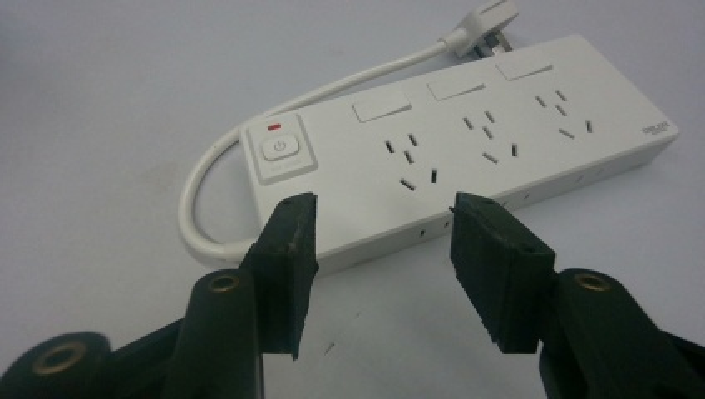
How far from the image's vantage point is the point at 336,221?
0.161 metres

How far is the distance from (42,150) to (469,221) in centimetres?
25.6

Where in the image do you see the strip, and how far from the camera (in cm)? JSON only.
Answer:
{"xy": [466, 140], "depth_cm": 18.1}

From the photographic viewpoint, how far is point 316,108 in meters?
0.196

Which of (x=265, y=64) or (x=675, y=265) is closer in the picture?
(x=675, y=265)

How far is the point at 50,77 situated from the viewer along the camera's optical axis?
0.252 m

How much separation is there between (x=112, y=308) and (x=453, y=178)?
0.172m

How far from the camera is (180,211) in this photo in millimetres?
187

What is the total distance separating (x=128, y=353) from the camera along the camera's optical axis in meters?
0.062

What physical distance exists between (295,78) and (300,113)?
61 millimetres

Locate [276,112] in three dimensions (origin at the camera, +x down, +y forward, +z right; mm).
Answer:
(-52, 215, -45)

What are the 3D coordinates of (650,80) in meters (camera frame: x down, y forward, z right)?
(-0.077, 0.232, 0.193)

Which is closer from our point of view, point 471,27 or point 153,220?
point 153,220

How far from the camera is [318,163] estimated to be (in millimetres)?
177

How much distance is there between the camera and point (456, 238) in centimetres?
9.7

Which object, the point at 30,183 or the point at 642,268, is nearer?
the point at 642,268

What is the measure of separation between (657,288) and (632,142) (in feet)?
0.232

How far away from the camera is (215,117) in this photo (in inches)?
8.98
